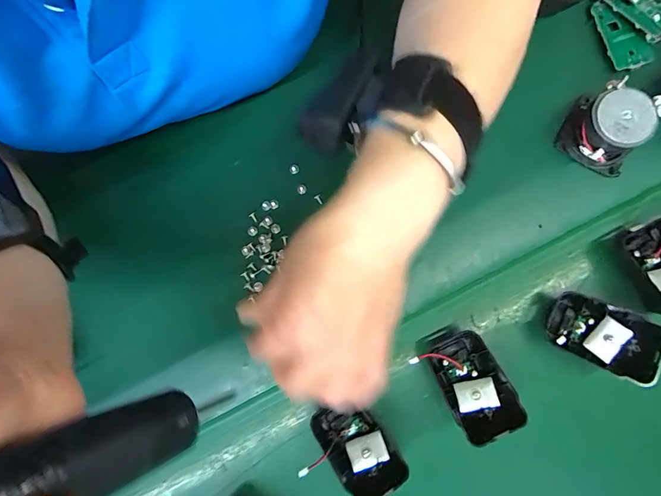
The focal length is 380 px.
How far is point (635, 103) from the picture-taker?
0.27m

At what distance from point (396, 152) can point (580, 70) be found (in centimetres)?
23.9

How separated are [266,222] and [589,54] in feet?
0.97

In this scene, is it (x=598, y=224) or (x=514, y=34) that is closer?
(x=514, y=34)

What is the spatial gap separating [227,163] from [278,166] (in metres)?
0.04

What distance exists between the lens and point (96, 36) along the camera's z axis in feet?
0.64

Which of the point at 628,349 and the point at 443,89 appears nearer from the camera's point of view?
the point at 443,89

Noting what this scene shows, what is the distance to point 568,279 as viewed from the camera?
11.79 inches

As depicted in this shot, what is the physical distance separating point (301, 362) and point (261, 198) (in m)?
0.15

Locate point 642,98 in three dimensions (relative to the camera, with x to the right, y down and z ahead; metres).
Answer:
(0.218, -0.105, 0.266)

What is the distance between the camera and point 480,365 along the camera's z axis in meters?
0.28

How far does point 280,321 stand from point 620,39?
344mm

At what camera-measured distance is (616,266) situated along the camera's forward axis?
301mm

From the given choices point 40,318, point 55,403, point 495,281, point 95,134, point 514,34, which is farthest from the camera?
point 495,281

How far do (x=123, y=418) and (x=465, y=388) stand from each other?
0.22 metres

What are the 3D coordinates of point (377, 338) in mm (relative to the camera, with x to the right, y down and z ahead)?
(25, 48, 203)

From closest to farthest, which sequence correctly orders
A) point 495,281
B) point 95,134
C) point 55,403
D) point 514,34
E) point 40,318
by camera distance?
point 55,403 → point 40,318 → point 514,34 → point 95,134 → point 495,281

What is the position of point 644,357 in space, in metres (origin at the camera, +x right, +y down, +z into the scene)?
(0.212, 0.074, 0.258)

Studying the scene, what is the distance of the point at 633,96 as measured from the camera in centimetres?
26.6

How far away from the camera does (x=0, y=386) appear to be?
138 millimetres

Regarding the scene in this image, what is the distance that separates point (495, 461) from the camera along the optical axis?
80.3 cm

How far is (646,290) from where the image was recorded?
0.917 feet

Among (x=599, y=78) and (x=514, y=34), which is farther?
(x=599, y=78)
